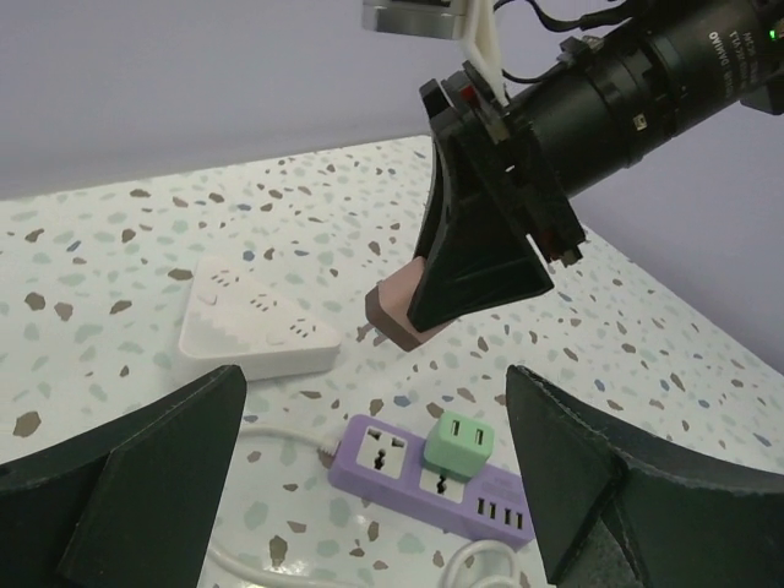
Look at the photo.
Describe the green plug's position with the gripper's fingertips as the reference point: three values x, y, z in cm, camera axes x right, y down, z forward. [4.9, 7.8, 17.9]
